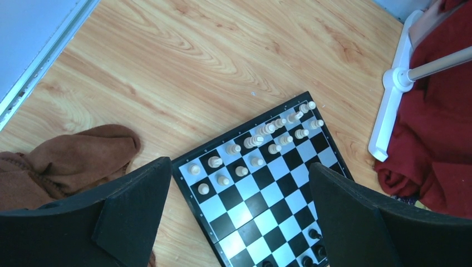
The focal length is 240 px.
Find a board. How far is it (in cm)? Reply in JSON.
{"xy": [256, 216], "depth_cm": 38.4}
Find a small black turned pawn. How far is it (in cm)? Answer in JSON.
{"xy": [313, 235], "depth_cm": 40.1}
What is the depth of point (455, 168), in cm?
36.4
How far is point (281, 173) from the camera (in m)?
0.406
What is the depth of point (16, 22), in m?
0.324
